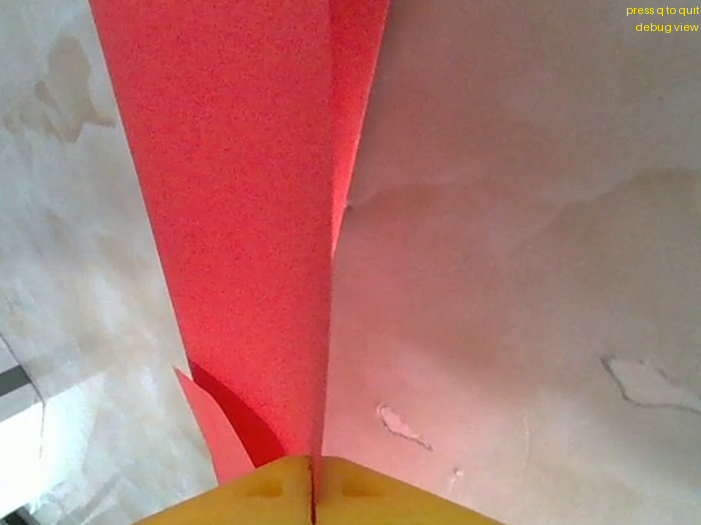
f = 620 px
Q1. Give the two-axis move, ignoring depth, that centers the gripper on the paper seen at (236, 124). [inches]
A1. left: 0.5 / up: 1.7

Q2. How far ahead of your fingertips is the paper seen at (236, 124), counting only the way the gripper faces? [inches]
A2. 1.9

